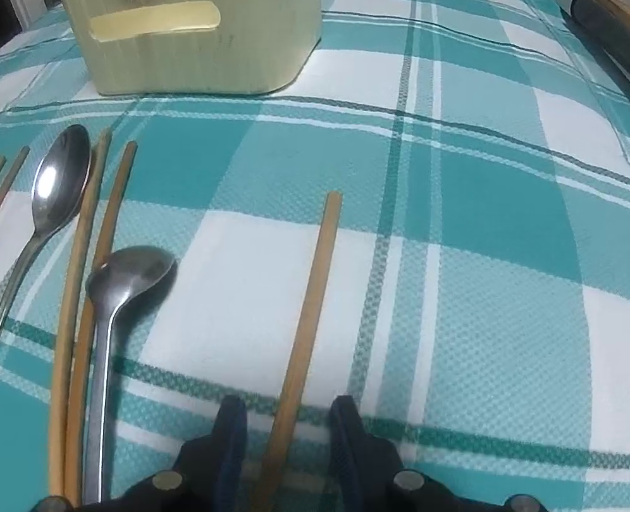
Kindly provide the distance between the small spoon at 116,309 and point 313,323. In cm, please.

Approximately 7.2 centimetres.

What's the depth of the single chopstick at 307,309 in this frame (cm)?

Approximately 14.2 centimetres.

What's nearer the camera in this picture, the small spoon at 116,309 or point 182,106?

The small spoon at 116,309.

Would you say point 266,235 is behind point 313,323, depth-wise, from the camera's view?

Yes.

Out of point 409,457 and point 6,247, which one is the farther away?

Point 6,247.

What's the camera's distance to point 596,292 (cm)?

Approximately 14.6 centimetres.

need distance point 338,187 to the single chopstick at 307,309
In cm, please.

Approximately 6.5 centimetres.

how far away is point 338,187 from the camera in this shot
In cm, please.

Approximately 17.8 centimetres.

